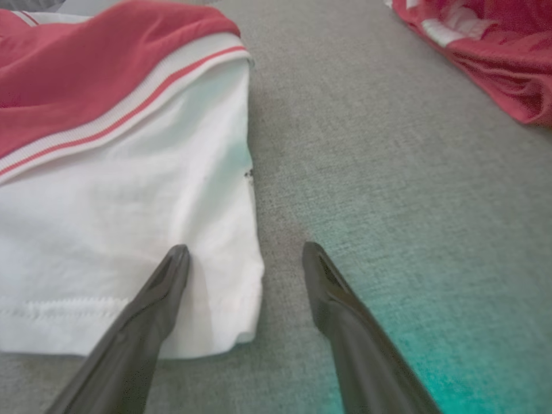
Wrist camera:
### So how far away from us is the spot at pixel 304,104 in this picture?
about 0.146 m

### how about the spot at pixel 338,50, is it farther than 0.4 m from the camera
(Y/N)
N

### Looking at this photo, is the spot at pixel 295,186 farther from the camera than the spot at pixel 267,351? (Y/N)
Y

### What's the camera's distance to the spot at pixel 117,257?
about 0.095 m

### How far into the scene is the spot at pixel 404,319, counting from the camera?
about 0.086 m

